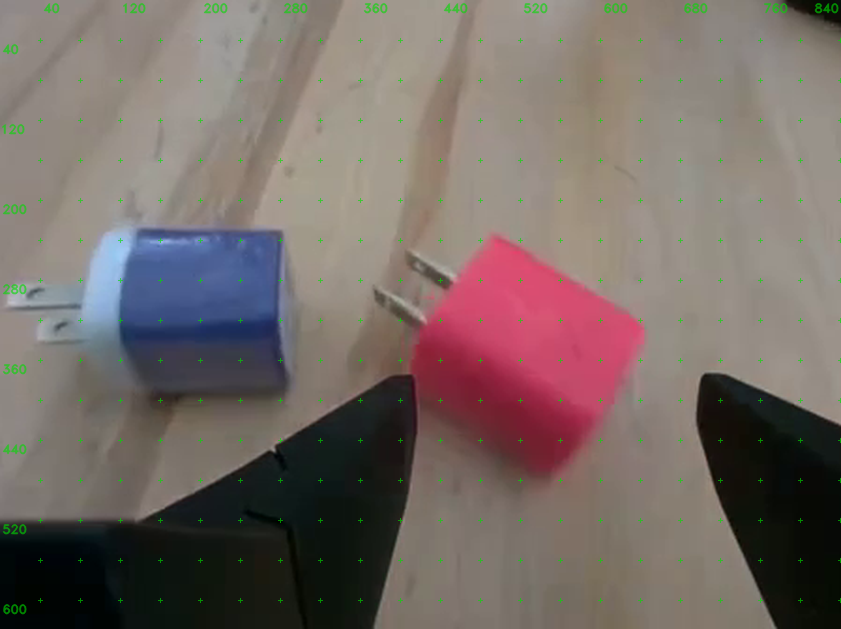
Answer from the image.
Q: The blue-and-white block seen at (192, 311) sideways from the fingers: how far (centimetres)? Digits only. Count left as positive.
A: 6.8
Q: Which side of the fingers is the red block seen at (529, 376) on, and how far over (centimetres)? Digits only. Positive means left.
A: 0.4
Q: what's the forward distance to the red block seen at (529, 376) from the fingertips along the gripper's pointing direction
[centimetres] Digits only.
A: 0.9
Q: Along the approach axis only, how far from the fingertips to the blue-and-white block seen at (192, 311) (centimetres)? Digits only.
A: 1.2
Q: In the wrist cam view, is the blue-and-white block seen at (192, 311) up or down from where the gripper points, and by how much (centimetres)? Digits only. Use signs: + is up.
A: 1.2
